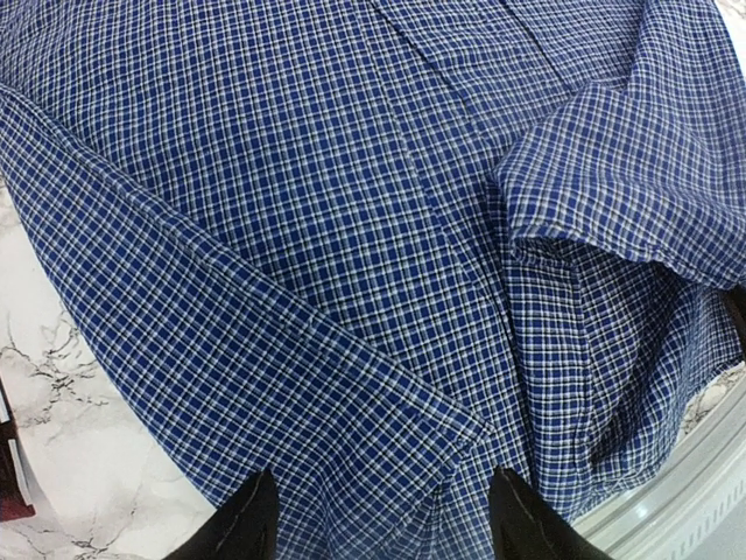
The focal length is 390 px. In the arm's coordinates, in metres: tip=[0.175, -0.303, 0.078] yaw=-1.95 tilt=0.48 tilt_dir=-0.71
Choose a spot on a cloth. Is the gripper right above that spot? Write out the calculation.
Cloth: at (381, 251)
Where the gripper would land: (360, 427)
Error right in the image ≈ 0.011 m
Error up in the image ≈ 0.070 m
Image right, in the arm's axes = (cos(yaw), sin(yaw)) = (cos(-1.95), sin(-1.95)) = (-0.370, -0.929)
Image up, in the arm's axes = (-sin(yaw), cos(yaw)) = (0.929, -0.370)
Move = error right × image right + error up × image up = 0.011 × (-0.370, -0.929) + 0.070 × (0.929, -0.370) = (0.061, -0.036) m
Goal = tip + move = (0.175, -0.303) + (0.061, -0.036) = (0.236, -0.339) m
Distance to move = √(0.061² + (-0.036)²) = 0.071 m
Lined up (within 0.02 m)? 0.071 ≥ 0.02, so no
